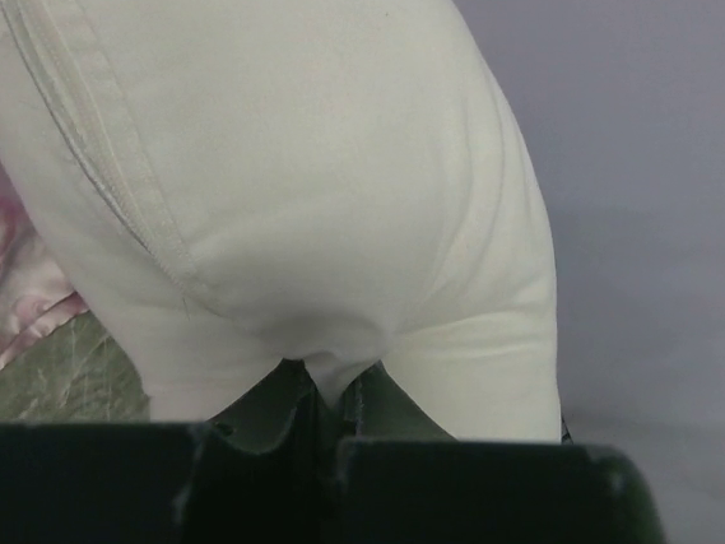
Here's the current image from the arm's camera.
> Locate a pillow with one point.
<315, 162>
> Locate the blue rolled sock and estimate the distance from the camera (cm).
I don't see a blue rolled sock.
